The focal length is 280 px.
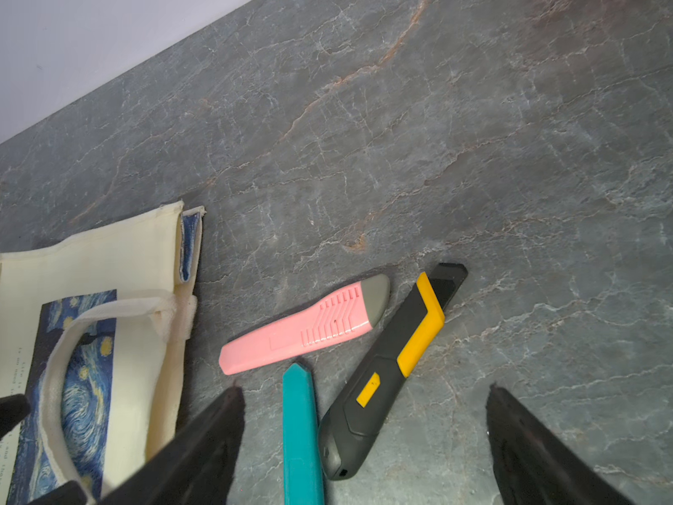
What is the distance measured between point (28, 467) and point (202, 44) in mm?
430

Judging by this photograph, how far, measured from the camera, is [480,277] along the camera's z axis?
18.3cm

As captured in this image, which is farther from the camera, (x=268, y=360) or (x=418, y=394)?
(x=268, y=360)

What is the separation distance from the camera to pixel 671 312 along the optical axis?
0.458 feet

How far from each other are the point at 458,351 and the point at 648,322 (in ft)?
0.342

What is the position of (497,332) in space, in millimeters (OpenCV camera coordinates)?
(104, 48, 174)

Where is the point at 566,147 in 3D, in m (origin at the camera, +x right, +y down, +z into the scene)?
(0.154, -0.065, 0.173)

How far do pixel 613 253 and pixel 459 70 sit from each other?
16.2 centimetres

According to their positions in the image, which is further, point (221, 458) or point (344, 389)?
point (344, 389)

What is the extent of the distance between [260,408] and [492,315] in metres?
0.190

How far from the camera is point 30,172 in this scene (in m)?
0.459

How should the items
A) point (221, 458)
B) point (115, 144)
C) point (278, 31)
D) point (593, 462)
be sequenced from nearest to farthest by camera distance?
point (221, 458), point (593, 462), point (278, 31), point (115, 144)

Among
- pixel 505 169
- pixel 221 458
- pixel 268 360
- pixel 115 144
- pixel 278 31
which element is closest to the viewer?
pixel 221 458

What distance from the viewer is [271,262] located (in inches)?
10.04

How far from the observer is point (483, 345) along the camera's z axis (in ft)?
0.578

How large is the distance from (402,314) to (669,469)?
0.152 meters

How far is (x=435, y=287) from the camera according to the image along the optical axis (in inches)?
7.43

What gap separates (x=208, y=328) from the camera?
0.271m

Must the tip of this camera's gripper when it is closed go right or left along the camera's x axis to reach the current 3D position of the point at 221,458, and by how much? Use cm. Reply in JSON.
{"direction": "left", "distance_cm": 4.3}

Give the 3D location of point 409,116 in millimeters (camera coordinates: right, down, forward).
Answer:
(60, -103, 223)

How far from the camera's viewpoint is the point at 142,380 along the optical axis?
255 millimetres

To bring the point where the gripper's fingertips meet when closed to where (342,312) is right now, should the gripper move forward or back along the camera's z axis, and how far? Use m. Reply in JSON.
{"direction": "forward", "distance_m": 0.111}

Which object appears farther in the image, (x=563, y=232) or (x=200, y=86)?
(x=200, y=86)

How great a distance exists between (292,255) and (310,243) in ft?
0.061

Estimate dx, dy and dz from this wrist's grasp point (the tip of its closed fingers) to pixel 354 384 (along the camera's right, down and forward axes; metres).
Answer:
(0.003, 0.033, 0.095)

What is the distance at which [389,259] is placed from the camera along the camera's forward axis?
0.212m

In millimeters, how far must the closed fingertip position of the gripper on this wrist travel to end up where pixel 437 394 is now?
112
